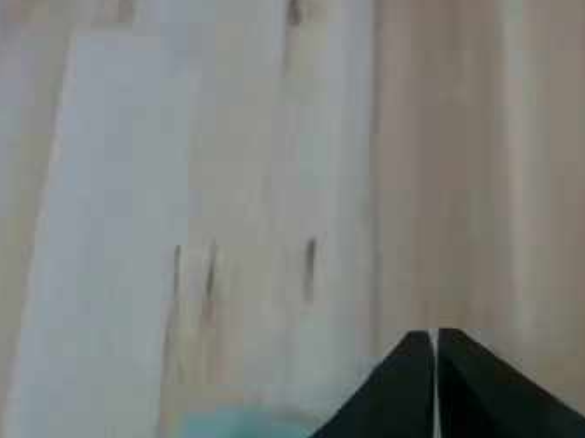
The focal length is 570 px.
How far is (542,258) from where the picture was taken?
0.409 ft

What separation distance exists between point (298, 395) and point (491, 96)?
0.089m

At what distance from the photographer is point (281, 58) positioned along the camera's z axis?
167mm

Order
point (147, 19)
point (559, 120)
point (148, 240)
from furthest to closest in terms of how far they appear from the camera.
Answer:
point (147, 19) > point (148, 240) > point (559, 120)

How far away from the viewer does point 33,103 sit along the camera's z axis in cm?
19.1

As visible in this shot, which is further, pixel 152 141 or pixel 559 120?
pixel 152 141

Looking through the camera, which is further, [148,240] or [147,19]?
[147,19]

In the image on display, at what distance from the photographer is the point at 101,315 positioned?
15.4 cm

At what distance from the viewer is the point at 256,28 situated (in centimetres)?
17.3

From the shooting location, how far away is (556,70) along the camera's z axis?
0.138 m

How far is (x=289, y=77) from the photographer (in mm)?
164

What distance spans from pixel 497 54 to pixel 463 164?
0.106ft

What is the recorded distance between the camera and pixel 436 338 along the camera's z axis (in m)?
0.125

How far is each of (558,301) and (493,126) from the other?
1.87 inches

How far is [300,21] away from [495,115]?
6.5 centimetres

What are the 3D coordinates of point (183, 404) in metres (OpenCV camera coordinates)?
(-0.026, 0.045, 0.139)

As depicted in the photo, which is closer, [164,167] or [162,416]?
[162,416]

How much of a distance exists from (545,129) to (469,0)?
1.75 inches

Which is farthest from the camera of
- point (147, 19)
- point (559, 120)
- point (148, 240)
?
point (147, 19)

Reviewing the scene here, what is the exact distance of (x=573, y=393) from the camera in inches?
4.43

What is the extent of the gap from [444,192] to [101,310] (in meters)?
0.094

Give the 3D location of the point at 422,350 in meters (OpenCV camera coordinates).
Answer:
(0.022, 0.022, 0.091)

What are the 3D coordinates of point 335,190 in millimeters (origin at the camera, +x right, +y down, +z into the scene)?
(11, -7, 147)
